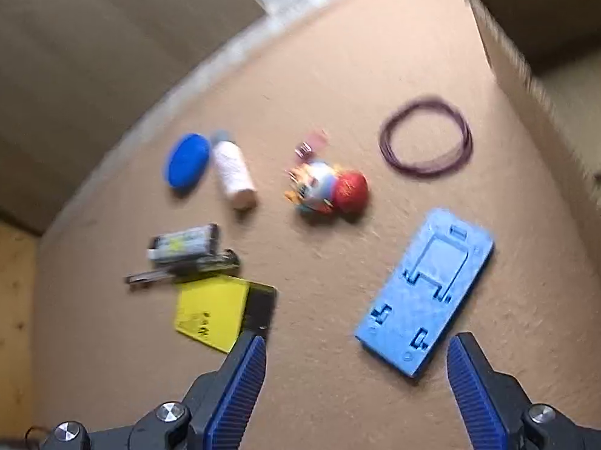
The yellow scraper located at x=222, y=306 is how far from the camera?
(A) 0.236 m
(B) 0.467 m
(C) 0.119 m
A
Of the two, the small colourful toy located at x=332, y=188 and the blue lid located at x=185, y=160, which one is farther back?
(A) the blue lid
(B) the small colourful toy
A
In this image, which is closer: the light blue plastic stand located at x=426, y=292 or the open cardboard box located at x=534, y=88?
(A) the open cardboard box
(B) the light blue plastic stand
A
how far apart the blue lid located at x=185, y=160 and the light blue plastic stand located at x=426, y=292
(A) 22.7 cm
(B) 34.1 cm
A
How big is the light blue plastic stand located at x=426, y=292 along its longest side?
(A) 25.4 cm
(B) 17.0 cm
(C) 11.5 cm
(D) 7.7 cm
D
